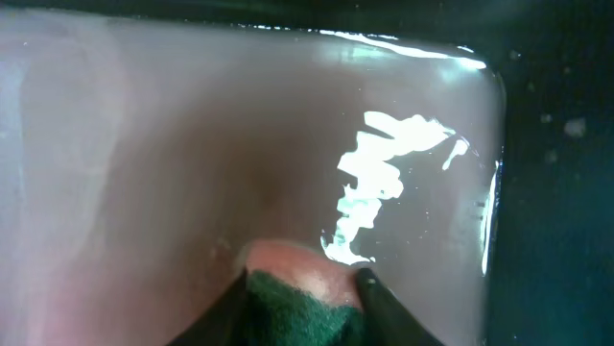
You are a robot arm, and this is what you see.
### Given 4 cm, is the green-backed sponge @ (x=298, y=308) nearer the camera than that? Reply YES or NO.
NO

### What is the depth value of the spot at (x=387, y=298)? Measure in centimeters.
7.2 cm

### What's the spatial distance between the spot at (x=158, y=235) and the green-backed sponge @ (x=298, y=308)? Measure in centimeters.
4.8 cm

### I'd like the distance from the camera to the spot at (x=482, y=328). Measure in centimeters.
9.3 cm

### From the spot at (x=288, y=228), how far is the spot at (x=482, y=328)? Measure in centimeters.
6.5 cm

### How far away from the viewer does the spot at (x=175, y=209) sit? Measure in centimeters.
9.4 cm

### Tell me the distance from the viewpoint to the spot at (x=387, y=251). Measure in centimeters.
9.5 cm

